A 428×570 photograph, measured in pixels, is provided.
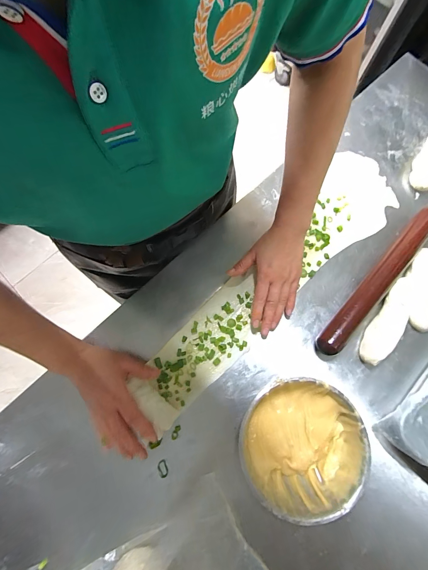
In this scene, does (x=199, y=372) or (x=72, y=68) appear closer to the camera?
(x=72, y=68)

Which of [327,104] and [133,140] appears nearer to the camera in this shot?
[133,140]

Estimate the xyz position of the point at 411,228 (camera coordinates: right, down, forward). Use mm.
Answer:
(349, -101, 497)

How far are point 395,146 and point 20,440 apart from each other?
2.764ft

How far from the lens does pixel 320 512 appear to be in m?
0.35

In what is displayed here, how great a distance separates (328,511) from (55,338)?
0.41m

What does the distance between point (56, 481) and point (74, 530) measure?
0.07m

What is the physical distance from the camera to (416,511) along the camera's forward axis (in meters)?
0.42

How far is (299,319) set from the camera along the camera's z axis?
1.563 feet

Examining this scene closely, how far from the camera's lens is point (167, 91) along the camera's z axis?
0.17 metres

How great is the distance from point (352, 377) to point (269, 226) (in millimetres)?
291

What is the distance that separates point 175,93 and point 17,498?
0.55m

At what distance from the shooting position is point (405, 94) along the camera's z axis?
0.60m

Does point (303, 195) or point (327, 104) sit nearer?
point (327, 104)

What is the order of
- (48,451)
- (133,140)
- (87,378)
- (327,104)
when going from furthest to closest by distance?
(48,451), (87,378), (327,104), (133,140)

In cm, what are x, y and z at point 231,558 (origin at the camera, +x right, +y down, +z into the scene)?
(2.4, 37.5, 38.5)

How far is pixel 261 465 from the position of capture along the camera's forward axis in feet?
1.28

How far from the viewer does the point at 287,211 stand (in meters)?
0.41

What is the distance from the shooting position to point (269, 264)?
1.408 feet

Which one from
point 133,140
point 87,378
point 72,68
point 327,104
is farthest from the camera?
point 87,378

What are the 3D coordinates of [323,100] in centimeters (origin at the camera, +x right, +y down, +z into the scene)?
(12.6, -21.3, 32.3)

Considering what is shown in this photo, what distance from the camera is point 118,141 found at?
7.06 inches

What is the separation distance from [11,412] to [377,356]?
0.56 m
